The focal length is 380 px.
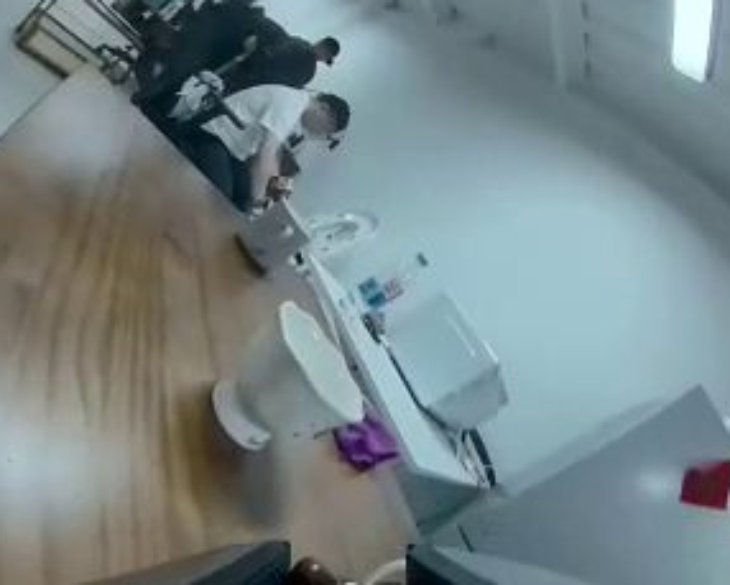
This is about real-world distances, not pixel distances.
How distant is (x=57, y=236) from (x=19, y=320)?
9.0 centimetres

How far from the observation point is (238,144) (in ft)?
5.88

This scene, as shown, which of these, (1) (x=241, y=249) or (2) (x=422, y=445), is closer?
(1) (x=241, y=249)

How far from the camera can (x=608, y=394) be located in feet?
4.86

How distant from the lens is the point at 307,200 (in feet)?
9.45

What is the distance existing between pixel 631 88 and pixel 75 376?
2.93 m

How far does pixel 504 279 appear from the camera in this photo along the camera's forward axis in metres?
1.95

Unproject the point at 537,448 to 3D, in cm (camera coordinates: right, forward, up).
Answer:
(75.4, 148.8, -64.9)

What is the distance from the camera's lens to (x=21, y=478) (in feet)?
0.37

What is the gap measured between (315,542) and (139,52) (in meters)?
2.92

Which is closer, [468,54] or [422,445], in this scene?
[422,445]

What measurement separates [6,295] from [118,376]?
0.08m

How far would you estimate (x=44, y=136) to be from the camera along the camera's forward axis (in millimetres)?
273

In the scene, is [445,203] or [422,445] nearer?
[422,445]

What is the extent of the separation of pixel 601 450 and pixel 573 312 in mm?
961

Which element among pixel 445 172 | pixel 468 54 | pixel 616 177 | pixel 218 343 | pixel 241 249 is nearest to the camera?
pixel 218 343

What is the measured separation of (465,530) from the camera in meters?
0.93

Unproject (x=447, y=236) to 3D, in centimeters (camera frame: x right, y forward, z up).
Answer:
(47.3, 221.8, 32.8)

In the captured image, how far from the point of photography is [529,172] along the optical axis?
222.5 cm

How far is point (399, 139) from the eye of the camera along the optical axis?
279.7cm

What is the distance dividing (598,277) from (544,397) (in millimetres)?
670

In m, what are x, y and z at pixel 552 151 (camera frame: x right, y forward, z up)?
(1.135, 2.242, 0.887)

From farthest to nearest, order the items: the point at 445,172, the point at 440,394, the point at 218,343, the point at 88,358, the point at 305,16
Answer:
the point at 305,16, the point at 445,172, the point at 440,394, the point at 218,343, the point at 88,358
